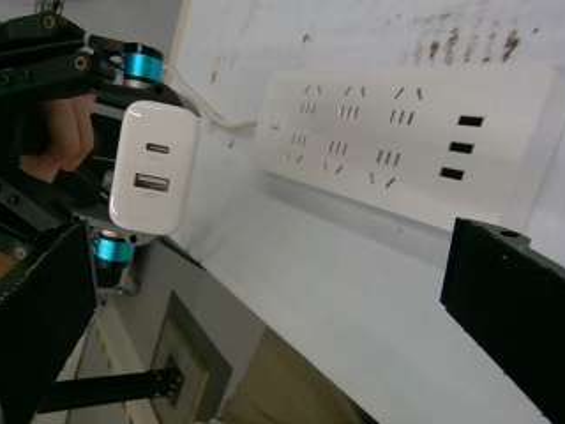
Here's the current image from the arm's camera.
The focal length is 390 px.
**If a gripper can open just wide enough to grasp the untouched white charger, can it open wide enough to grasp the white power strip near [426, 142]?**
No

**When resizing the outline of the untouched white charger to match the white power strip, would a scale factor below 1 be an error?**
Yes

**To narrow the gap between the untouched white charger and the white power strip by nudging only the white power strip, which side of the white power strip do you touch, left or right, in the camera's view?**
Right

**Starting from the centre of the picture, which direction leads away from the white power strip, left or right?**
Left

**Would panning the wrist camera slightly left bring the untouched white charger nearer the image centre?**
Yes

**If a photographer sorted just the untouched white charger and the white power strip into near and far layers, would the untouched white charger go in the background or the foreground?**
The foreground

